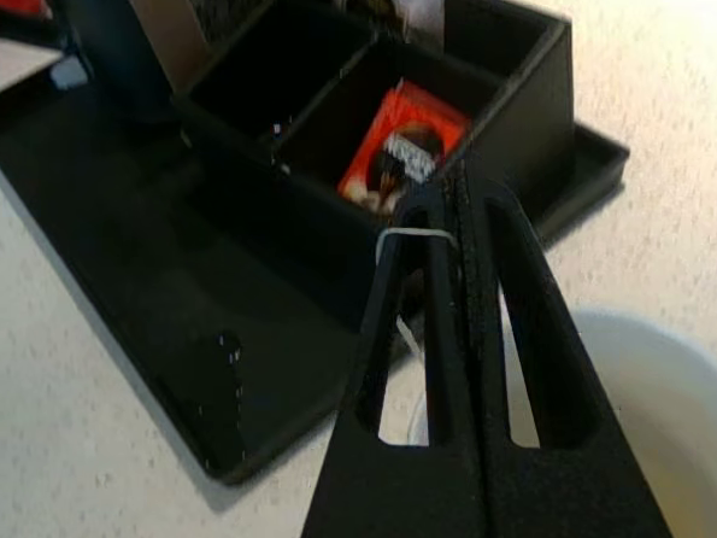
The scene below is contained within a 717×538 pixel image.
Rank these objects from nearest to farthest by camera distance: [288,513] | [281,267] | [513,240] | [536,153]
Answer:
[513,240] → [288,513] → [536,153] → [281,267]

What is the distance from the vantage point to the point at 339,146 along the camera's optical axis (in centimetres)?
37.9

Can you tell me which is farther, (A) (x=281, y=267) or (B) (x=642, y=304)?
(A) (x=281, y=267)

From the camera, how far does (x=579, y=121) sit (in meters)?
0.387

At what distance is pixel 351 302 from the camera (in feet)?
1.212

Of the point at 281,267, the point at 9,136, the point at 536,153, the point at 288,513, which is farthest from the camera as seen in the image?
the point at 9,136

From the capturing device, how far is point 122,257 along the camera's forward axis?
42.7cm

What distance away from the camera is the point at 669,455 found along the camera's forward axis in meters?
0.214

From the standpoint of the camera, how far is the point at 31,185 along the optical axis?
48.9 cm

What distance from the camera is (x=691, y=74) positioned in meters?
0.418

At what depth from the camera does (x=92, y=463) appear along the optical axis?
34.9 centimetres

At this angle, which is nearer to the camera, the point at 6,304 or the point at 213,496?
the point at 213,496

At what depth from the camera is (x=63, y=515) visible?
335 millimetres

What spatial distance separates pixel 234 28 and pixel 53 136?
0.523 ft

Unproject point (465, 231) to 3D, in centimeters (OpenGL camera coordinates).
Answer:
(1.5, 0.5, -10.7)

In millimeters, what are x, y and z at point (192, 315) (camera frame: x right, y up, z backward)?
(-81, -22, -388)

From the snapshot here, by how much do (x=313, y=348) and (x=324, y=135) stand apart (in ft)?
0.330

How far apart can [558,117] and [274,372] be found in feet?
0.569

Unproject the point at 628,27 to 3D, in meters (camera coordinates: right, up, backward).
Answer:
(0.163, 0.146, -0.454)

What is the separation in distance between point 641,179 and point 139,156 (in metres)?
0.296

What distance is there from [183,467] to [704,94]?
323 mm

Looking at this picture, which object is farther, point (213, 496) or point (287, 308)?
point (287, 308)

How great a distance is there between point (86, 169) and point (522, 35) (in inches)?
11.24
